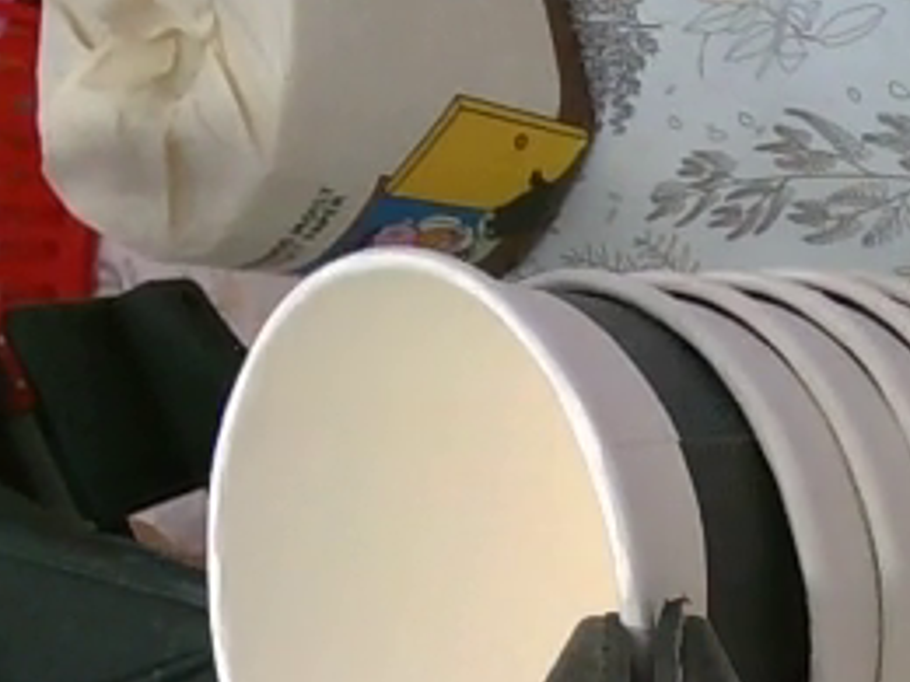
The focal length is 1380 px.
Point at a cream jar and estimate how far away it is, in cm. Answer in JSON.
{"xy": [292, 40], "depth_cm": 32.7}
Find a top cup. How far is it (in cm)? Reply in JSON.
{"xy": [414, 564], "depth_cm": 20.6}
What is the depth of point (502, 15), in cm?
38.2
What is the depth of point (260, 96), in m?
0.333
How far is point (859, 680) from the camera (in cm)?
17.1
